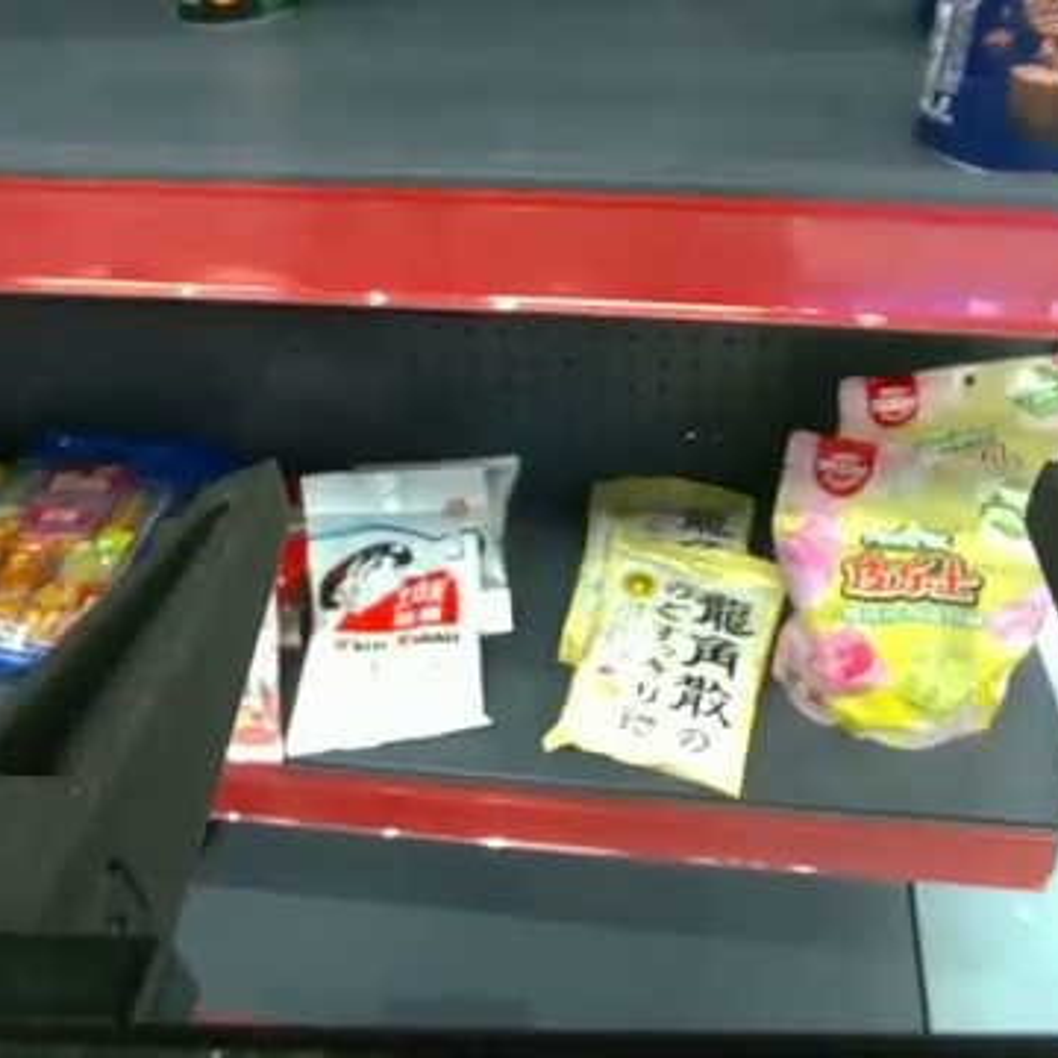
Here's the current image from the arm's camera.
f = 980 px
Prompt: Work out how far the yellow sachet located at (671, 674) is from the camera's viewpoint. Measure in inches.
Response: 26.7 in.

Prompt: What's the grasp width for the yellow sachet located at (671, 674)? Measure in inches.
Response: 4.7 in.

